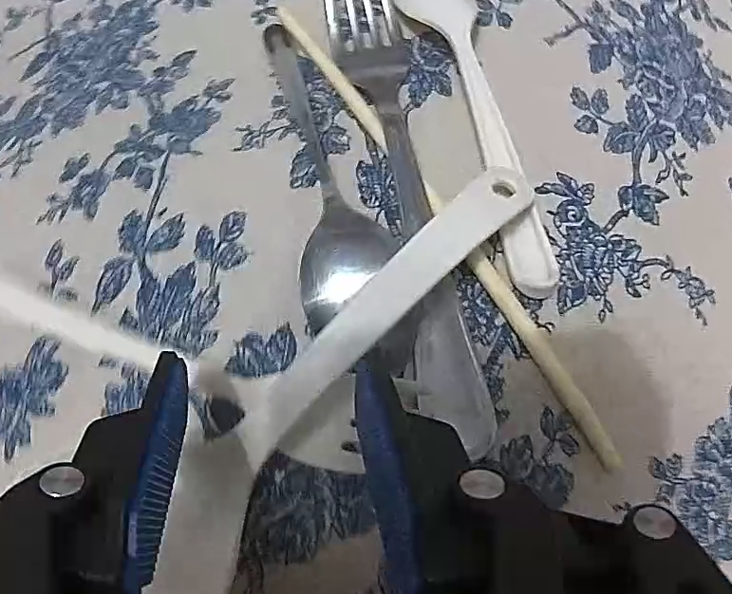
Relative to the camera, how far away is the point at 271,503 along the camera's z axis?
0.134 metres

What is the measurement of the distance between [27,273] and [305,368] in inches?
3.89

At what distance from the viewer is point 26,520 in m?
0.065

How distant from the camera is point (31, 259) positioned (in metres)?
0.164

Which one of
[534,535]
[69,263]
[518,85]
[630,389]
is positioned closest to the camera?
[534,535]

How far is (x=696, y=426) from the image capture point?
0.137 metres

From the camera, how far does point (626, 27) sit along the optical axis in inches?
7.96

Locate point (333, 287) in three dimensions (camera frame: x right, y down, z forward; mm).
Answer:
(-9, -2, 155)

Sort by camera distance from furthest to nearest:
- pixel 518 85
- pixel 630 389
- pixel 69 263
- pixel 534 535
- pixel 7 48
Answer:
pixel 7 48 → pixel 518 85 → pixel 69 263 → pixel 630 389 → pixel 534 535

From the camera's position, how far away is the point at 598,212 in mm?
166

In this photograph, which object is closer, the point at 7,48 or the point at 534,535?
the point at 534,535

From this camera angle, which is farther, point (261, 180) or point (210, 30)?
point (210, 30)

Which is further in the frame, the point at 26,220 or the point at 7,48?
the point at 7,48

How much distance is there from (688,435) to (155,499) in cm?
12.9

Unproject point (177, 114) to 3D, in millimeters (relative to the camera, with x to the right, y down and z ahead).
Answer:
(-65, -63, 188)

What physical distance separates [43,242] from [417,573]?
156 millimetres

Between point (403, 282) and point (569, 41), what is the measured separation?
130mm

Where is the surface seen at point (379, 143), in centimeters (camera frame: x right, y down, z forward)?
(0.5, -4.7, 17.7)

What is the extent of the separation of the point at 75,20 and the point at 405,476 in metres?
0.242

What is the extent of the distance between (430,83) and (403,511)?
0.494 feet

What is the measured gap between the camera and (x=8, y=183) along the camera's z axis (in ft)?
0.586

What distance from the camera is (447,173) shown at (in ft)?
0.569

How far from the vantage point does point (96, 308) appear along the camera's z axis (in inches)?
6.17
